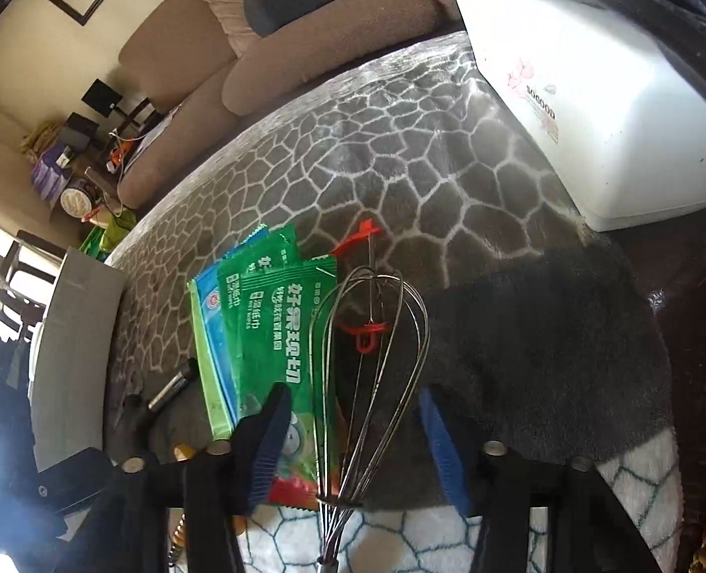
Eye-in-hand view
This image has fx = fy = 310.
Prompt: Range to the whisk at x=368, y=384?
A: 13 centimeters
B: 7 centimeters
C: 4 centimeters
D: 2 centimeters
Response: A

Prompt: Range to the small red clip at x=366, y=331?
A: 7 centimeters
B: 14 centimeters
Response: B

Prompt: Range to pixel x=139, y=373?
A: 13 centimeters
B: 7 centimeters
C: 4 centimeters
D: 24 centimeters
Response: D

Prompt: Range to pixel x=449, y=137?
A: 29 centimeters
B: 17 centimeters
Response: B

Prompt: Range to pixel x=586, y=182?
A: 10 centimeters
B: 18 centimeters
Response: A

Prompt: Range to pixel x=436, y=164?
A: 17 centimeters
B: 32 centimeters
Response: A

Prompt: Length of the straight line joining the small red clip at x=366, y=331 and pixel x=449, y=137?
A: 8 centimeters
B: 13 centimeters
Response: B

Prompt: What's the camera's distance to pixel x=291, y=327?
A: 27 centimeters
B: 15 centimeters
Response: B

